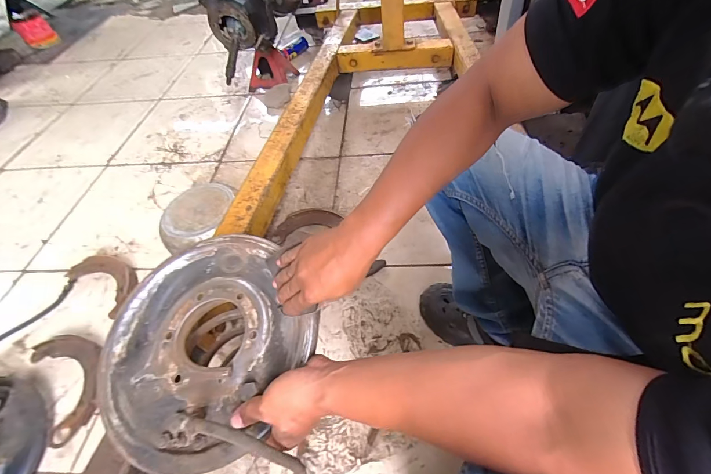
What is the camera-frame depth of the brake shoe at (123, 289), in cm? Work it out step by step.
Edges: (74, 265), (120, 308)
True span across the view ≈ 15.8 cm
Apparent span = sqrt((120 - 74)^2 + (308 - 265)^2) = 63 px
Focal length ≈ 340 px
Depth = focal length * true span / apparent span = 340 * 15.8 / 63 = 85.3 cm
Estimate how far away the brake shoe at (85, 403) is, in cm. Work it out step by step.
Edges: (40, 343), (63, 446)
True span across the view ≈ 21.6 cm
Apparent span = sqrt((63 - 40)^2 + (446 - 343)^2) = 106 px
Depth = focal length * true span / apparent span = 340 * 21.6 / 106 = 69.3 cm
